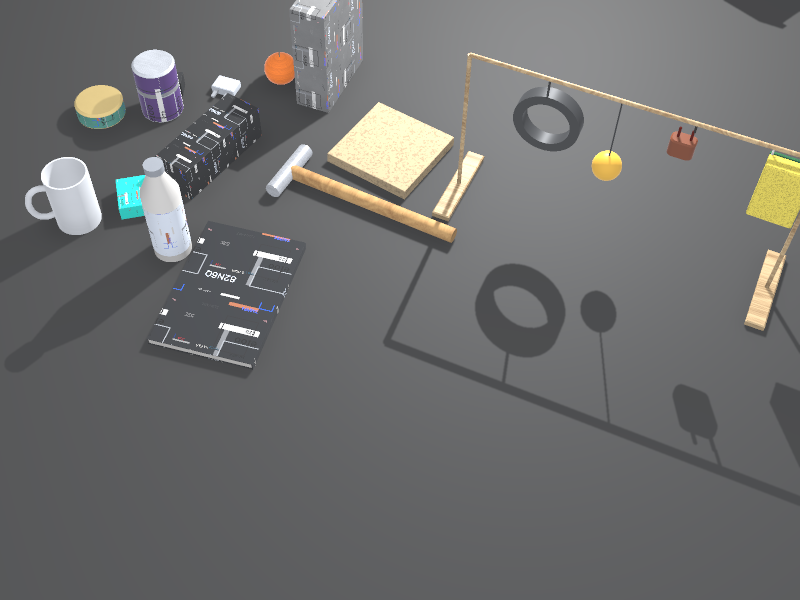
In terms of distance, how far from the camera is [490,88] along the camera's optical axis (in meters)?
1.948

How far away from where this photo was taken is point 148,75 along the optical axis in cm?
179.3

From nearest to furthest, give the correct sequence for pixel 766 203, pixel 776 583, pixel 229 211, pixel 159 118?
pixel 776 583
pixel 766 203
pixel 229 211
pixel 159 118

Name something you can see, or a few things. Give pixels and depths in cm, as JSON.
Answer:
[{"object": "box", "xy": [211, 144], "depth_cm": 175.5}, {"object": "mug", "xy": [69, 202], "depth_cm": 165.5}]

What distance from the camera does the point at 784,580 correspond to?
1375 mm

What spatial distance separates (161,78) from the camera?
5.906 ft

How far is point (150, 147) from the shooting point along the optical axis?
6.042ft

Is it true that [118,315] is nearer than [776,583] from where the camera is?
No

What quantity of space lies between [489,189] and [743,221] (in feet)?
1.404

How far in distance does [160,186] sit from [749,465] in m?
0.945

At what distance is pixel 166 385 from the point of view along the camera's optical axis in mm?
1543

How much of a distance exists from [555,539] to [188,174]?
0.830 m

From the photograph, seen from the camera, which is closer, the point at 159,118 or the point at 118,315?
the point at 118,315

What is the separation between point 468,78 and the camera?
159.8cm

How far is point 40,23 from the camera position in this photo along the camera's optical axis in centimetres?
204.3

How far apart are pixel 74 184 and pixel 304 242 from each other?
15.44 inches

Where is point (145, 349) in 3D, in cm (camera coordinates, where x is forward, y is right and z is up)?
(158.2, -38.4, -7.5)

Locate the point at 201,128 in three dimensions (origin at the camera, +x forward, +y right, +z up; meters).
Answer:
(1.778, -0.337, 0.291)
